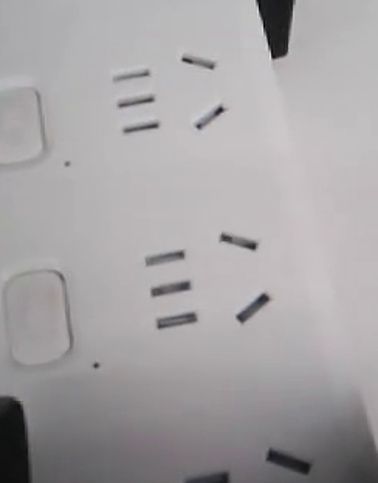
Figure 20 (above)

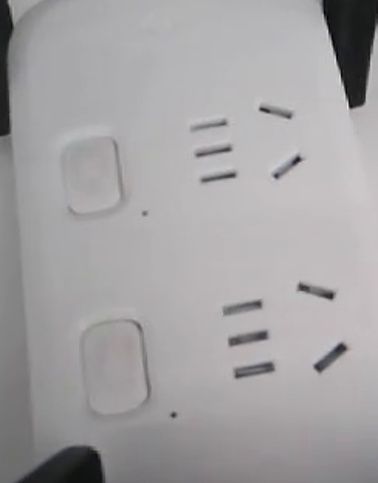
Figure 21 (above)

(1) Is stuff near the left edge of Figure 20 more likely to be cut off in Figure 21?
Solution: no
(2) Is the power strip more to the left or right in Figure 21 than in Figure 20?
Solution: right
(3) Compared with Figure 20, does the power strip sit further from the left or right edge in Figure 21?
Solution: left
